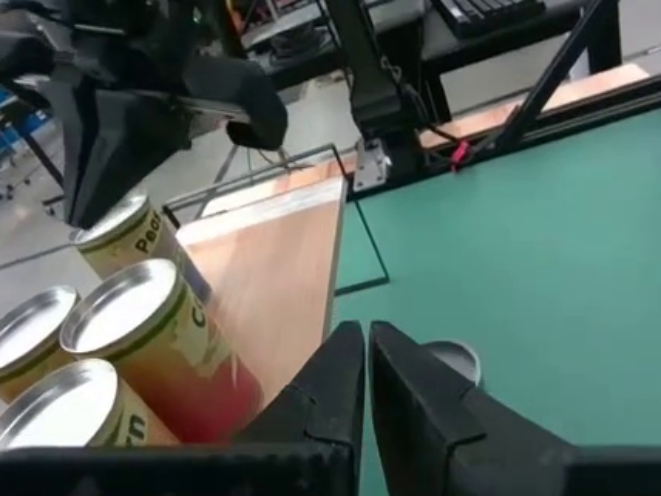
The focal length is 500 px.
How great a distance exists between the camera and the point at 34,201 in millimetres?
4686

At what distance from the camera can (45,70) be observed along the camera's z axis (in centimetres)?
29.3

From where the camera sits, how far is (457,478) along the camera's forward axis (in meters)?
0.054

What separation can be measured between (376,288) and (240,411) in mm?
324

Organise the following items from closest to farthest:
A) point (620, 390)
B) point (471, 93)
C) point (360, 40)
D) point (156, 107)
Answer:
1. point (156, 107)
2. point (620, 390)
3. point (360, 40)
4. point (471, 93)

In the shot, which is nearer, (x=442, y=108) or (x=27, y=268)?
(x=442, y=108)

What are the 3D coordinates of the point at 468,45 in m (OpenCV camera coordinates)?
(0.269, -0.395, 0.985)

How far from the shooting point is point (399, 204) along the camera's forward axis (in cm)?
69.7

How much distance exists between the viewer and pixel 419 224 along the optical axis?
2.111ft

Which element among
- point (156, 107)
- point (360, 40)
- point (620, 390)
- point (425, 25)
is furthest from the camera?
point (425, 25)

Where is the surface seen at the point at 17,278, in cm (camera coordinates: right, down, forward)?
(-217.3, 21.5, 340.0)

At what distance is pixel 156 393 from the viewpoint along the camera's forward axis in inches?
9.66

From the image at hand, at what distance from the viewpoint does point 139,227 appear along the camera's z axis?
1.177ft

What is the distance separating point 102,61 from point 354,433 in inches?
10.57

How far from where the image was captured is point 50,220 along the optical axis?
4147mm

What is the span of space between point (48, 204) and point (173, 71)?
485.2 centimetres

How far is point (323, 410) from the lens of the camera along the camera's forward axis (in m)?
0.066

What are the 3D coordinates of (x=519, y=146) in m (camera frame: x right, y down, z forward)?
(0.258, -0.139, 0.690)

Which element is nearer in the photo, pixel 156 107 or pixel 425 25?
pixel 156 107

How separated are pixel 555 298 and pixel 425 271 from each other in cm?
14.5

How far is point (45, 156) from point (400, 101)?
4.292m

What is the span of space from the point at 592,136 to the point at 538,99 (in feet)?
0.277

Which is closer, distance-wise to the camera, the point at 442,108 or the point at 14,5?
the point at 14,5
